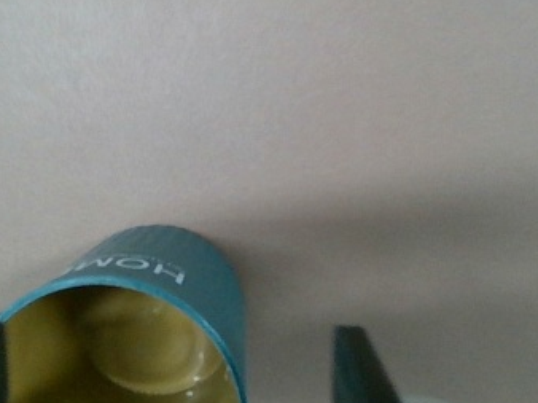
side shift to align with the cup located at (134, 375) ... 0.024 metres to the left
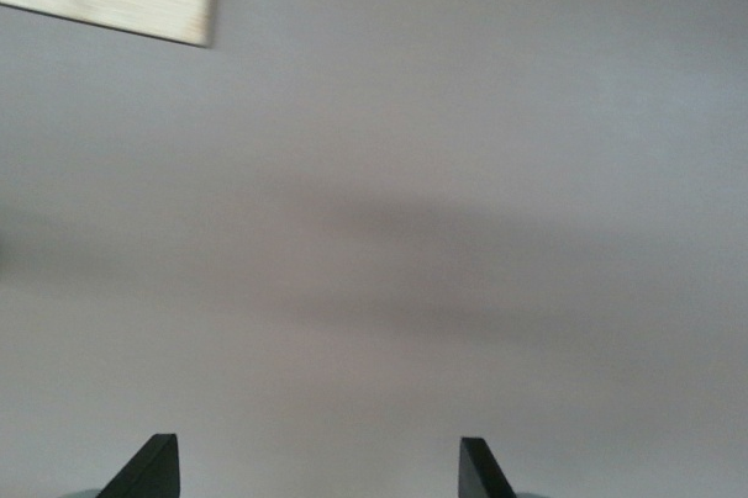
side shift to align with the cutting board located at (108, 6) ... 0.188 metres to the left
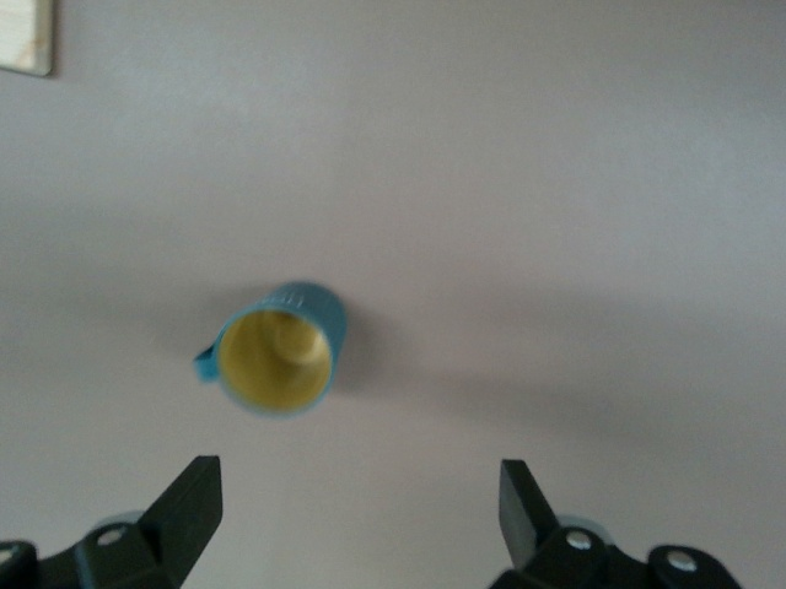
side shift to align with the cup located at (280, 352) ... 0.089 metres to the left
